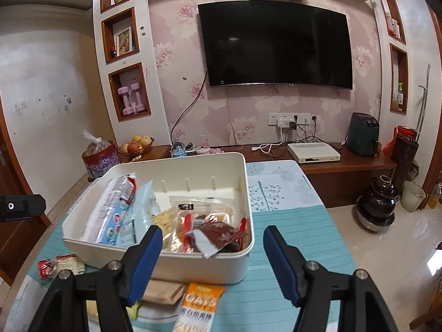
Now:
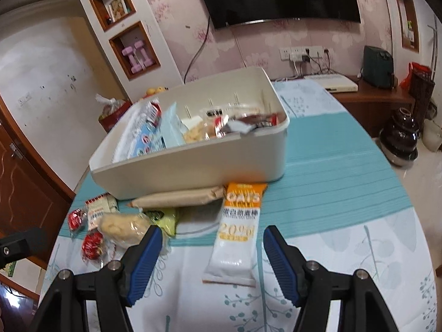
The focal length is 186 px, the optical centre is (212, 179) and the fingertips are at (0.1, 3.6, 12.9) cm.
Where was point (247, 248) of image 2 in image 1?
out of view
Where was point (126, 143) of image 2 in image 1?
[98, 217]
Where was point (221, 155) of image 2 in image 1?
[184, 264]
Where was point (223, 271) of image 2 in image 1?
out of view
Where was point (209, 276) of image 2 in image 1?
out of view
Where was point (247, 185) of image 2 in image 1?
[207, 288]
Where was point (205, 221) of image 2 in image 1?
[165, 310]
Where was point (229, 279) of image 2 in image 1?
out of view
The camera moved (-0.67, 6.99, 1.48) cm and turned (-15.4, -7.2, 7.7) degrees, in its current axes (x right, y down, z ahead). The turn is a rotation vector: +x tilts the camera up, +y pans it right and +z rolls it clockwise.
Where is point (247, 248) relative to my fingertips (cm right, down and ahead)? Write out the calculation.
Same point in image 1: out of view, so can't triangulate
Depth: about 16.9 cm
Right of the camera: about 3.4 cm
Down from the camera: about 6.7 cm
From the fingertips = (right, down, depth) - fingertips = (3.4, 6.7, 16.9) - (0.1, 3.6, 12.9) = (3.3, 3.1, 4.0) cm
Between the fingers? no
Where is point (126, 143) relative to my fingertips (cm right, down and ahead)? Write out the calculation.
Same point in image 1: (98, 217)
Lens distortion: too large to triangulate
Depth: about 26.9 cm
Right of the camera: about -13.6 cm
Down from the camera: about -5.7 cm
From the fingertips = (right, down, depth) - fingertips = (-13.6, -5.7, 26.9) - (0.1, 3.6, 12.9) = (-13.7, -9.3, 14.0) cm
Between the fingers? no
